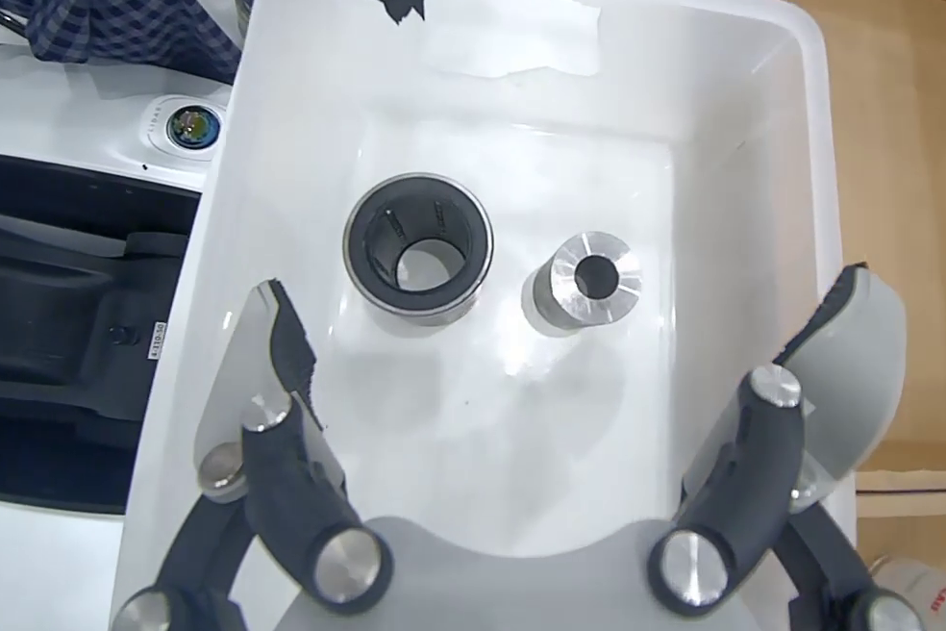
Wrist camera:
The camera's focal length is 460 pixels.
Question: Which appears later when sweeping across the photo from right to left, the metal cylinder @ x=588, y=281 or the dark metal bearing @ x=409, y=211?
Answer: the dark metal bearing

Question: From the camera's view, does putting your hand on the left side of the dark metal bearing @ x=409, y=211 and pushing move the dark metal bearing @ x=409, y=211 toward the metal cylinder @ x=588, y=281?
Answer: yes

